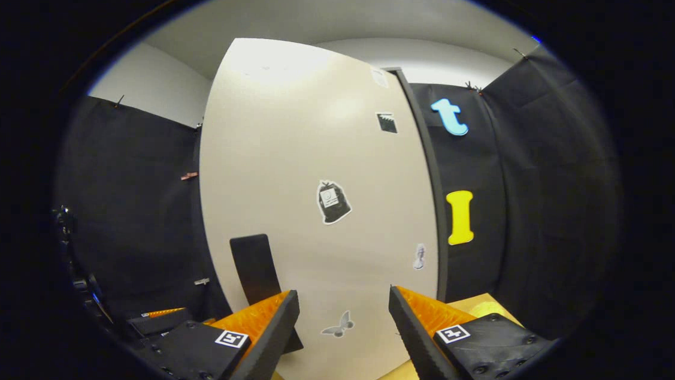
Q: What distance is pixel column 176, row 195 from the camera at (cm)?
A: Around 76.1 centimeters.
Q: At what distance from the camera does pixel column 477, row 267 appear (cm)?
A: Around 74.4 centimeters.
Q: which one is more distant pixel column 260, row 330 or pixel column 212, row 289
A: Pixel column 212, row 289.
Q: In this picture, how far from the camera is pixel column 462, row 165 (cm)?
A: Around 79.3 centimeters.
Q: Please verify whether the lens is less than 140 centimeters from pixel column 496, row 261. Return a boolean.
A: True
